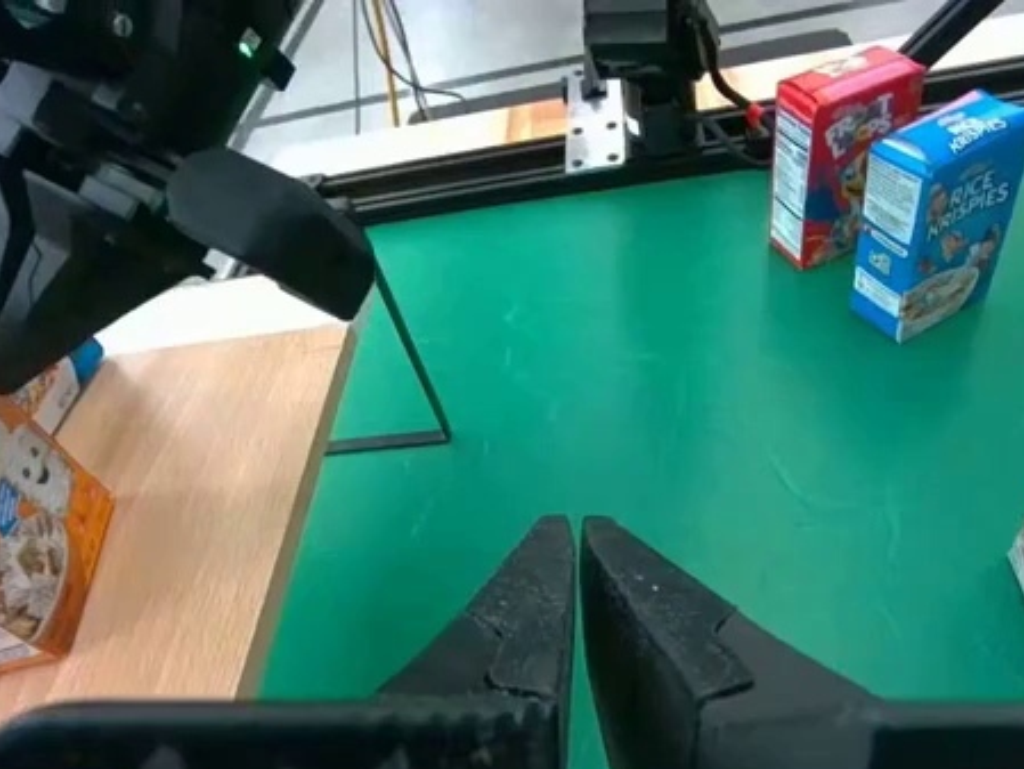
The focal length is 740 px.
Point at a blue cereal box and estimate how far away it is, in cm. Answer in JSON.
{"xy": [945, 170], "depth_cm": 36.8}
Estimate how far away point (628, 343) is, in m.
0.503
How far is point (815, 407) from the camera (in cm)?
43.4
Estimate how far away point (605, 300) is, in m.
0.536
